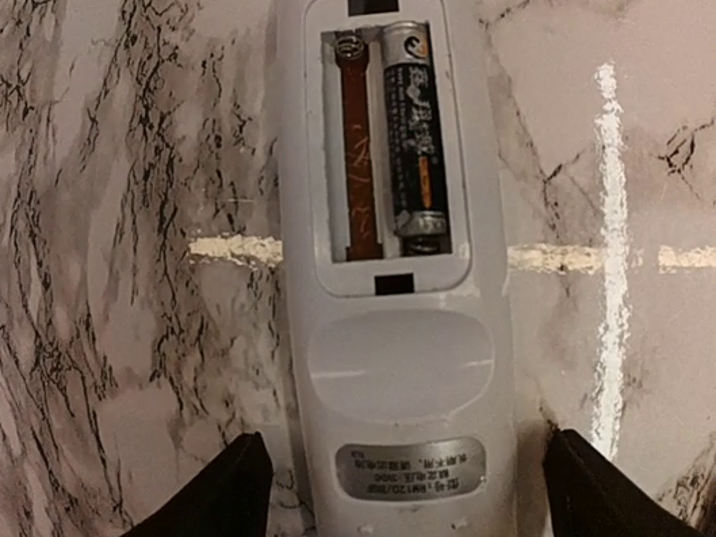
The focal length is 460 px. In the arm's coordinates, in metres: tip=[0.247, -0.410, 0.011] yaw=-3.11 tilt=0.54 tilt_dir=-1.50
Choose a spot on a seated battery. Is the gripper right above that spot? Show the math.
Seated battery: at (414, 138)
Going straight down, the gripper lands at: (407, 459)
Gap right in the picture ≈ 0.003 m
Gap up in the picture ≈ 0.067 m
Picture right, in the arm's axes = (cos(yaw), sin(yaw)) = (cos(-3.11), sin(-3.11)) = (-1.000, -0.032)
Picture up, in the arm's axes = (-sin(yaw), cos(yaw)) = (0.032, -1.000)
Move = gap right · picture right + gap up · picture up = 0.003 · (-1.000, -0.032) + 0.067 · (0.032, -1.000) = (-0.001, -0.067) m
Target = tip + move = (0.247, -0.410) + (-0.001, -0.067) = (0.246, -0.477) m
Distance to move = √((-0.001)² + (-0.067)²) = 0.067 m
Lined up (within 0.02 m)? 0.067 ≥ 0.02, so no
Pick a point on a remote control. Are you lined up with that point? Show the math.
Remote control: at (394, 361)
Going straight down, the gripper lands at: (407, 459)
Gap right in the picture ≈ -0.001 m
Gap up in the picture ≈ 0.027 m
Picture right, in the arm's axes = (cos(yaw), sin(yaw)) = (cos(-3.11), sin(-3.11)) = (-1.000, -0.032)
Picture up, in the arm's axes = (-sin(yaw), cos(yaw)) = (0.032, -1.000)
Move = gap right · picture right + gap up · picture up = -0.001 · (-1.000, -0.032) + 0.027 · (0.032, -1.000) = (0.002, -0.027) m
Target = tip + move = (0.247, -0.410) + (0.002, -0.027) = (0.249, -0.437) m
Distance to move = √(0.002² + (-0.027)²) = 0.027 m
Lined up (within 0.02 m)? 0.027 ≥ 0.02, so no
